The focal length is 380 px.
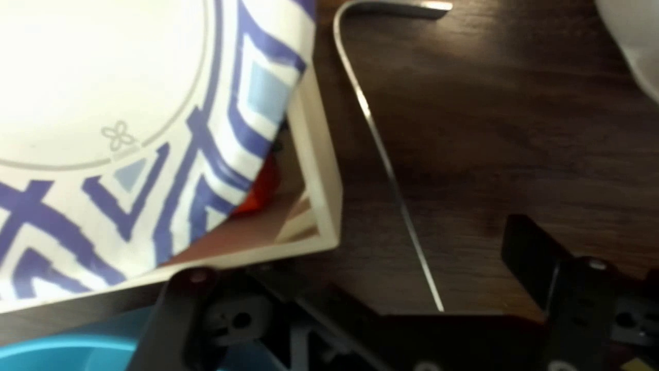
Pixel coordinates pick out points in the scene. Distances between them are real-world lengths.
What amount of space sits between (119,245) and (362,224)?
99mm

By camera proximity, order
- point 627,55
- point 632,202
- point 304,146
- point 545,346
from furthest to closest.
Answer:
point 632,202 > point 627,55 > point 304,146 > point 545,346

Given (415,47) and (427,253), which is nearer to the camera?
(415,47)

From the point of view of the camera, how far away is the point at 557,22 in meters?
0.144

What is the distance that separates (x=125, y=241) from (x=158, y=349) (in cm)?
3.6

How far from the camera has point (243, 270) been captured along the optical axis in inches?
4.56

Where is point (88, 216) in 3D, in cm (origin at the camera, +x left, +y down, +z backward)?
(7.1, 0.8, -11.0)

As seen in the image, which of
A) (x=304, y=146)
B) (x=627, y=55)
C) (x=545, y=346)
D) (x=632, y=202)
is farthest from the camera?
(x=632, y=202)

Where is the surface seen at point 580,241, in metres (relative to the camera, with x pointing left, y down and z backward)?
(-0.110, 0.024, -0.168)

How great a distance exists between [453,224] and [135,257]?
0.416 ft

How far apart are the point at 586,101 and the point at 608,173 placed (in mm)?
33

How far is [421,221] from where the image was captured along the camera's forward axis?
0.555 feet

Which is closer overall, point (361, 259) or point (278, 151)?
point (278, 151)

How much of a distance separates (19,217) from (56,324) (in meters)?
0.119

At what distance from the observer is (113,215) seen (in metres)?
0.109

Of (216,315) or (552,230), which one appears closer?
(216,315)

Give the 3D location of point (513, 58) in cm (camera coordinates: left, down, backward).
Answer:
(-7.1, -5.0, -14.8)

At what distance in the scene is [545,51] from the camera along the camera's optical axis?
0.147 metres

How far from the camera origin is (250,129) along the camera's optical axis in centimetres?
9.1

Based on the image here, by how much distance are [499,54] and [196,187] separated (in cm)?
12.3

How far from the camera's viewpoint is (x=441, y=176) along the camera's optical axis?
0.163 m

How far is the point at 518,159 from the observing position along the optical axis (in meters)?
0.159

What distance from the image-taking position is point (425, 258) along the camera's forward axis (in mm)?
174
